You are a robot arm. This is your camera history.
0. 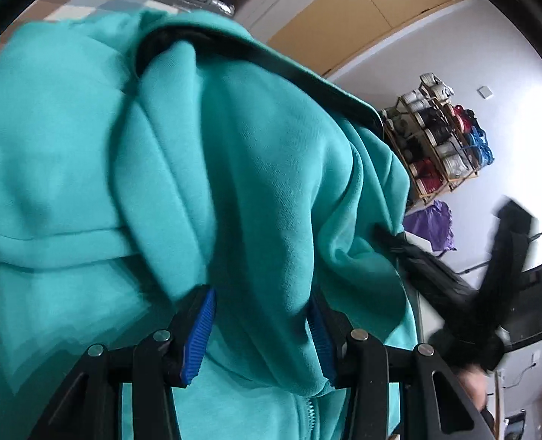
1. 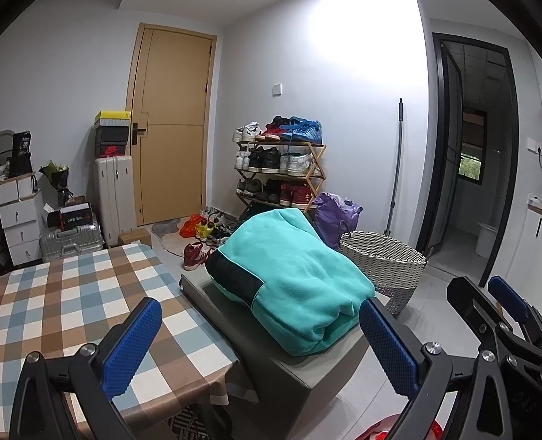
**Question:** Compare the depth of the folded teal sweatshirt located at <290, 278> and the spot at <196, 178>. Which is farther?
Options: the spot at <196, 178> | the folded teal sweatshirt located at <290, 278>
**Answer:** the spot at <196, 178>

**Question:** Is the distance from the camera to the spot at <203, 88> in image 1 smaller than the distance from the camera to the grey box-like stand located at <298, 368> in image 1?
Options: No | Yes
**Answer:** No

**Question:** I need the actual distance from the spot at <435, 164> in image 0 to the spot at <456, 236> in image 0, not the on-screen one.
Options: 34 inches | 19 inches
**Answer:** 19 inches

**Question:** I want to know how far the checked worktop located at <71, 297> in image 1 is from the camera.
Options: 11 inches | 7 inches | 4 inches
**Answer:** 11 inches

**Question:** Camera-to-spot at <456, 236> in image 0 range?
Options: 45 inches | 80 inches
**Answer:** 45 inches

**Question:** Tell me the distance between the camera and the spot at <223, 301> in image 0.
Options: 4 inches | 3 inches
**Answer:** 4 inches

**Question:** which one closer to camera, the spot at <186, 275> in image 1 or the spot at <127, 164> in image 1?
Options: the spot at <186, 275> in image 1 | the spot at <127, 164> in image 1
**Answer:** the spot at <186, 275> in image 1

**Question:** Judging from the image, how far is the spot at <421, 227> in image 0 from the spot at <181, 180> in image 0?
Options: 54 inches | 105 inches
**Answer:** 54 inches

